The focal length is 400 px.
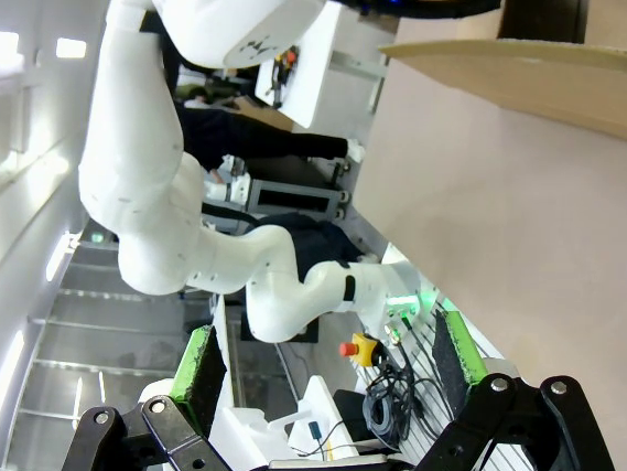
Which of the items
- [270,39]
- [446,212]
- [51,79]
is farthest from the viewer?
[51,79]

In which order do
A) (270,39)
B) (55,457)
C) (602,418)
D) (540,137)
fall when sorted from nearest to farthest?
(270,39)
(602,418)
(540,137)
(55,457)

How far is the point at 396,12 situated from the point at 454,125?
399mm

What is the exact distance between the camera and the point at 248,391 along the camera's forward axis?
354.3 centimetres

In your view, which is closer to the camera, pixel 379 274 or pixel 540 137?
pixel 540 137

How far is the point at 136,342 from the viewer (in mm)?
3701

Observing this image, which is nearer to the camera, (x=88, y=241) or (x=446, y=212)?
(x=446, y=212)

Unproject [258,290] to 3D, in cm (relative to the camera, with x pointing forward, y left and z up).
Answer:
(76.6, 10.6, -10.6)

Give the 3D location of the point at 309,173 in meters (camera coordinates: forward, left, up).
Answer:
(3.091, 0.034, 0.478)

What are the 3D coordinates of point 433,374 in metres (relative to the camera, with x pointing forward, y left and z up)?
(0.829, -0.266, -0.307)

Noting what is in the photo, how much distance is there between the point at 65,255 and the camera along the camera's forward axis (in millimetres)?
4321

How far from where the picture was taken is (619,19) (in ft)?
1.09

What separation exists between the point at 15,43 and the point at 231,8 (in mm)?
3031

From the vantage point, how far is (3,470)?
7.079ft

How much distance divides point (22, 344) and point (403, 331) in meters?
3.77

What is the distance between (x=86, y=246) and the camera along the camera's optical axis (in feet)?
14.94

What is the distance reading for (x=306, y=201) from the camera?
9.511ft

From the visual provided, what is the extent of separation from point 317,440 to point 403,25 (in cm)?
109.3

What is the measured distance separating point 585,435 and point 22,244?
416.6 centimetres

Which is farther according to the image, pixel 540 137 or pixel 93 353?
pixel 93 353

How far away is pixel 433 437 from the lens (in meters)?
0.80

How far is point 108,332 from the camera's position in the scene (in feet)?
12.08

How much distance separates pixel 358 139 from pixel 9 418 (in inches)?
149.14
